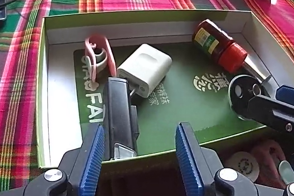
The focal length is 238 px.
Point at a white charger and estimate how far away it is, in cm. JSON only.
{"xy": [145, 69], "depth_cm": 19.7}
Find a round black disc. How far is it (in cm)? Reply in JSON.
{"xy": [245, 93], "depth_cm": 19.3}
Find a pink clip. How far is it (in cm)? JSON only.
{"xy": [96, 52], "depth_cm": 22.1}
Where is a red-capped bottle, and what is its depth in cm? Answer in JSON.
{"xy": [218, 44], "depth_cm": 22.6}
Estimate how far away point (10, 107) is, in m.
0.178
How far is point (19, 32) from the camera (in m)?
0.243
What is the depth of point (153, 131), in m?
0.180
